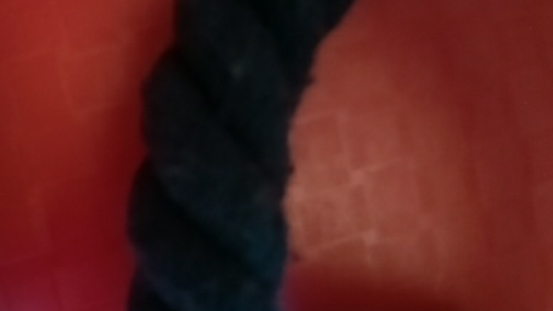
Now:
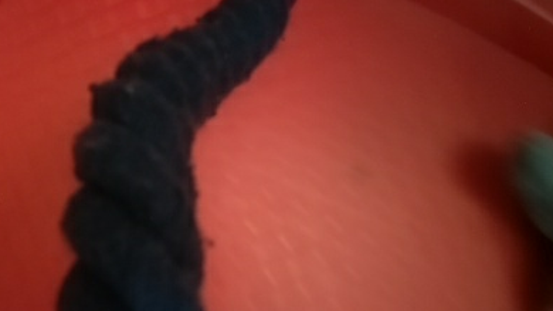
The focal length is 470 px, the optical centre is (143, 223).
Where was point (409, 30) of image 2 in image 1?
out of view
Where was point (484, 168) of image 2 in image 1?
out of view
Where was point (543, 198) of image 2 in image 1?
out of view
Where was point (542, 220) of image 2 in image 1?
out of view
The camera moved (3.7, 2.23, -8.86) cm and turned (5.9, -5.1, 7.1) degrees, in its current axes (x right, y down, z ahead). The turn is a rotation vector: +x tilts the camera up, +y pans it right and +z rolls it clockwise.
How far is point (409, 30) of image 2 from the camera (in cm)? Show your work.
Match in image 1: out of view, so can't triangulate
Depth by eye ~ 13.8 cm
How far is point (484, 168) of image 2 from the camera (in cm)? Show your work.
Match in image 1: out of view, so can't triangulate
Depth by eye ~ 13.9 cm
